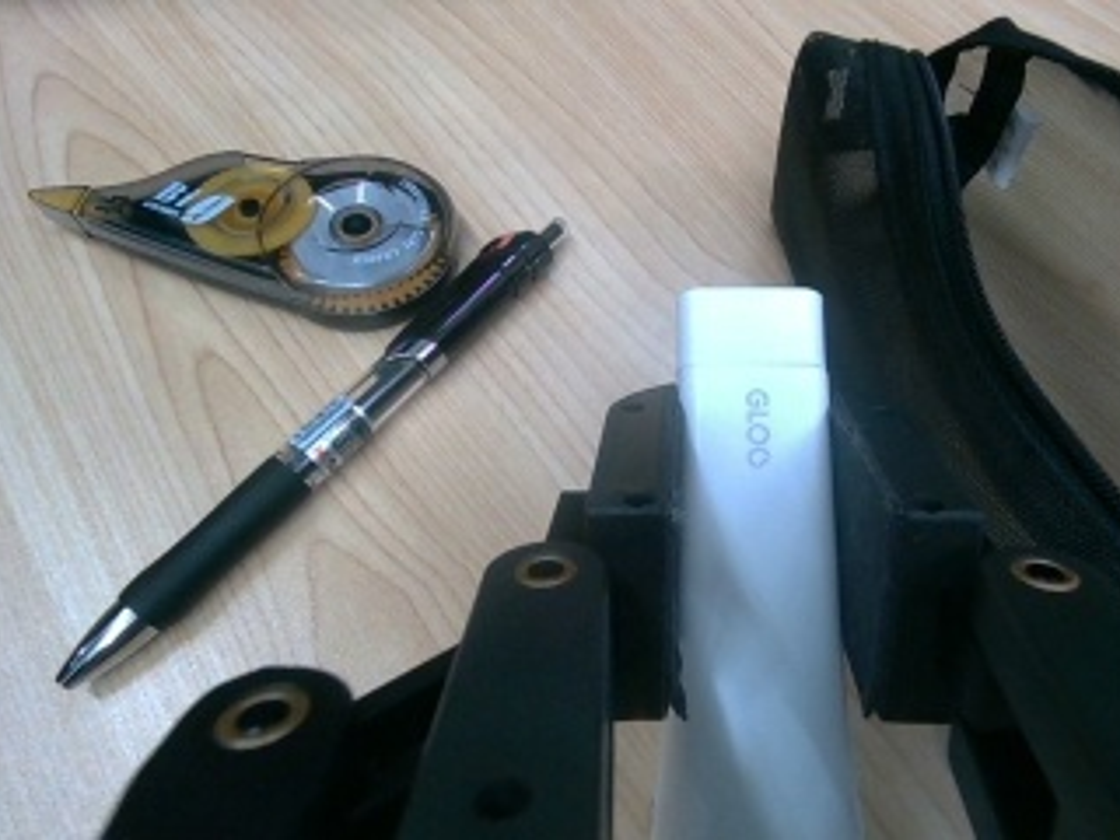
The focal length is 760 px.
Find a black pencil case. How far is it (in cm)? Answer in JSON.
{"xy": [1002, 176], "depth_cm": 21.2}
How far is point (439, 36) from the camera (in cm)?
25.4
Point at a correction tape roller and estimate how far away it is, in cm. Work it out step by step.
Pixel: (316, 236)
Edges: (73, 229), (451, 246)
Size in pixels = √((451 − 73)² + (246 − 229)²) = 378 px
Real size ≈ 9.6 cm
Distance from the camera = focal length × real size / size in pixels = 760 × 9.6 / 378 = 19.3 cm
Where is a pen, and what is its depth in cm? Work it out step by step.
Pixel: (316, 449)
Edges: (67, 685), (554, 222)
Size in pixels = √((554 − 67)² + (685 − 222)²) = 672 px
Real size ≈ 14.7 cm
Distance from the camera = focal length × real size / size in pixels = 760 × 14.7 / 672 = 16.6 cm
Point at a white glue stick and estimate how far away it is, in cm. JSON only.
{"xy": [754, 761], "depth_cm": 8.6}
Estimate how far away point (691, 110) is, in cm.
25.2
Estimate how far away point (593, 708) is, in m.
0.055
